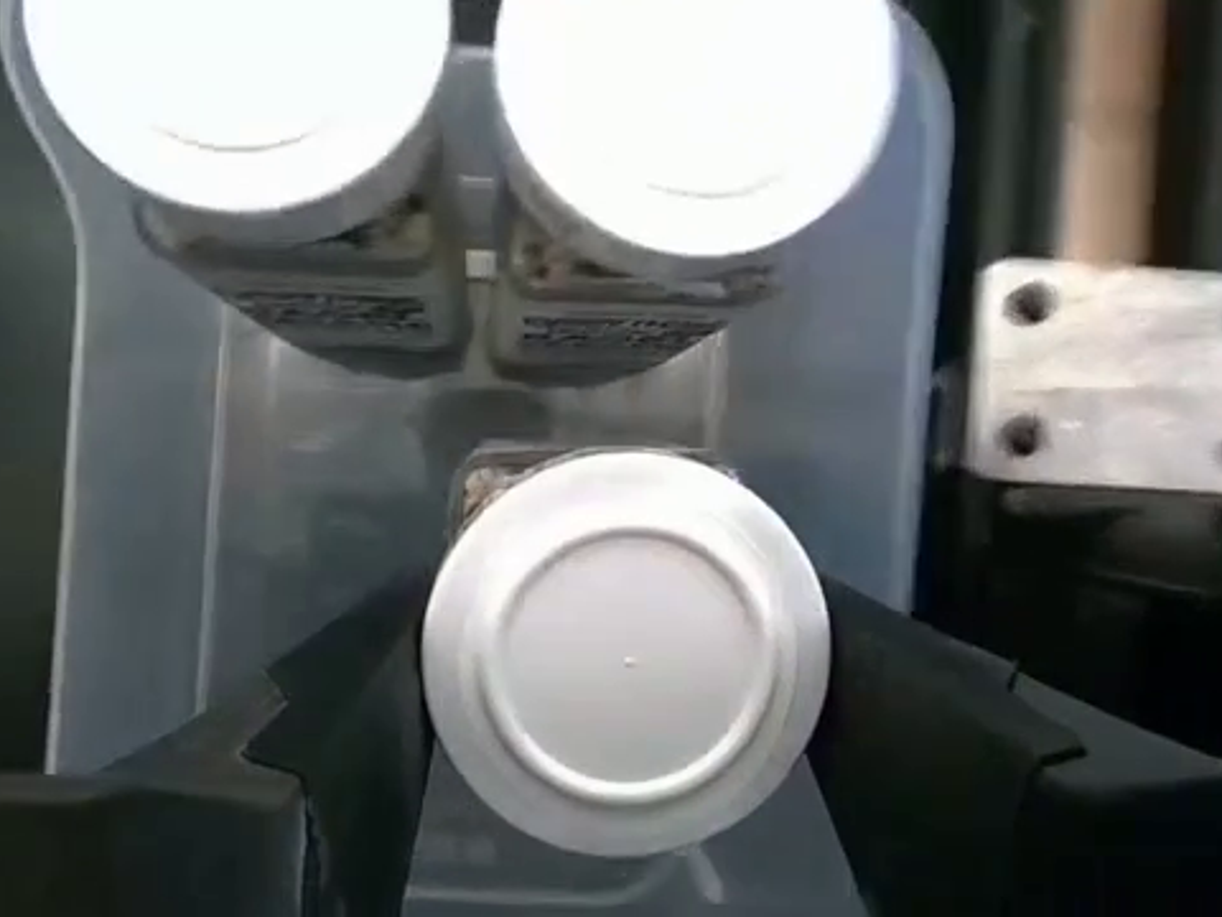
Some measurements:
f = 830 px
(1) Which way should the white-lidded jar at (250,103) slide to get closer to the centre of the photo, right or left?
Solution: right
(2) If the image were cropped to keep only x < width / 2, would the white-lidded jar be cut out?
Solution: no
